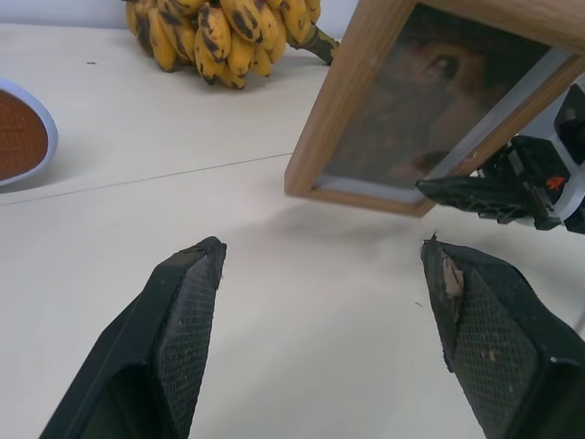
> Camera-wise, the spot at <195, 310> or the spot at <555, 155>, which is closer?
spot at <195, 310>
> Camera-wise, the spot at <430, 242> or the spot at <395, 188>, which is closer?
spot at <430, 242>
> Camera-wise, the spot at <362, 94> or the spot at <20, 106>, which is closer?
spot at <362, 94>
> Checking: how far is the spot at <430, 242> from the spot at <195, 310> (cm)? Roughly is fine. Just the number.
7
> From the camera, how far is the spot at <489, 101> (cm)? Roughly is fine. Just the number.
22
